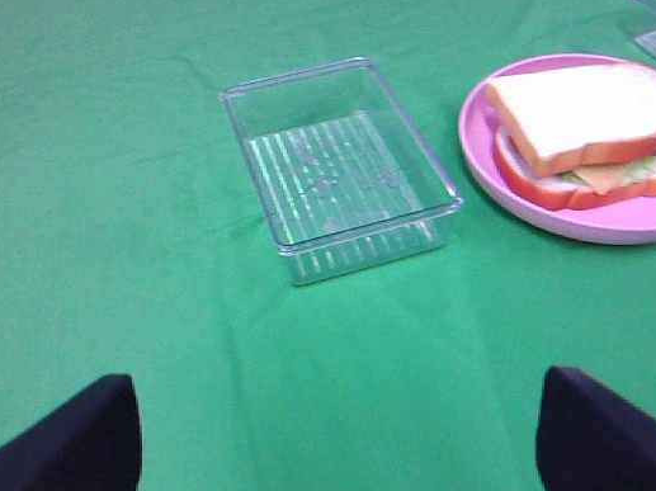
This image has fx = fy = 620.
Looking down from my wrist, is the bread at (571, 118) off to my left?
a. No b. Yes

a

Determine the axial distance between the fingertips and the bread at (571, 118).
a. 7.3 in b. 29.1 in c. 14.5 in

c

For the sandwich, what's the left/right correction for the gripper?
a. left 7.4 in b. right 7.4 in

b

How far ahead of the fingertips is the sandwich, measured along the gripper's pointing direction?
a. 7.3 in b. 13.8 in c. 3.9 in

b

